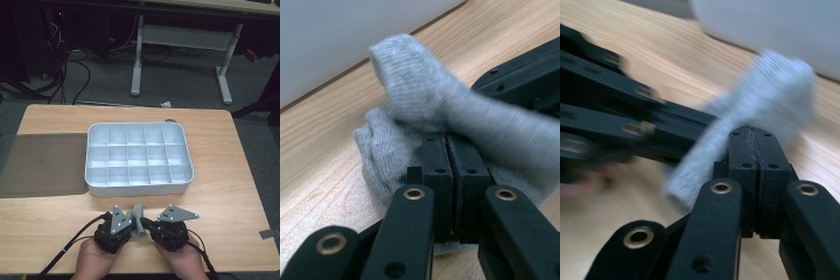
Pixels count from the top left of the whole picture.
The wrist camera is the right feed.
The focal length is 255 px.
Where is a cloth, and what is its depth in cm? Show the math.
Location: (774, 88)
Edge pixels: (667, 195), (810, 66)
Span in pixels = sqrt((810 - 667)**2 + (195 - 66)**2) = 193 px
Actual span ~ 7.3 cm
Depth = focal length * actual span / span in pixels = 255 * 7.3 / 193 = 9.6 cm
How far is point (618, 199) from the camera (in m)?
0.14
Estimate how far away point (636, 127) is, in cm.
9.4
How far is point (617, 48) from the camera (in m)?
0.24
